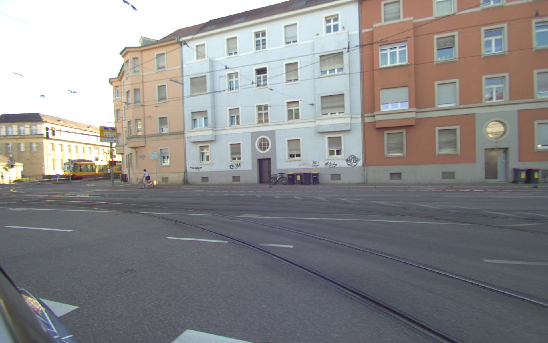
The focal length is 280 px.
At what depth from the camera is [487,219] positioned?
727 centimetres

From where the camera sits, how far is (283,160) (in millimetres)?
26105

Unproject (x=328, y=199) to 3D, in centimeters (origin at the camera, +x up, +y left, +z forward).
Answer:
(-127, -268, 1300)

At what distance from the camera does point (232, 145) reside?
91.9 feet

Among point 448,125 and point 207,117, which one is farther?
point 207,117

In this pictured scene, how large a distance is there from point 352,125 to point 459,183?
8.94m

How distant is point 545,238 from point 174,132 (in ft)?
98.7

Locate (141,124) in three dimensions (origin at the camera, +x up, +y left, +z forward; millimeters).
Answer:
(5064, 14421, 31973)

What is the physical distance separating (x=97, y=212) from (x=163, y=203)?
9.25ft

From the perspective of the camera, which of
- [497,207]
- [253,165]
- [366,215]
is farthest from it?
[253,165]

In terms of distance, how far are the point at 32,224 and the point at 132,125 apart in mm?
25421

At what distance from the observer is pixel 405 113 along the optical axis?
71.4 feet

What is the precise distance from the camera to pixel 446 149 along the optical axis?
2153 cm

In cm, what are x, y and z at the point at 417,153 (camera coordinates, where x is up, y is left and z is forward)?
(125, -1148, 2207)

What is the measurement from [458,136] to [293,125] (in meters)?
12.8

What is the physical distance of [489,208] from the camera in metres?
8.89

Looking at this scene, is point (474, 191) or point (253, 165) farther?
point (253, 165)

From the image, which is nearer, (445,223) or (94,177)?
(445,223)

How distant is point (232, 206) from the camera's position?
11548mm

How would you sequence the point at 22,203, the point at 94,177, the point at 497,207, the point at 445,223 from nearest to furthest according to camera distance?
the point at 445,223 → the point at 497,207 → the point at 22,203 → the point at 94,177

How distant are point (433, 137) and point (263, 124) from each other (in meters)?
14.3

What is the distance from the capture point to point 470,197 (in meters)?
12.1

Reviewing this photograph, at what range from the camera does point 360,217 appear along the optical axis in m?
8.00
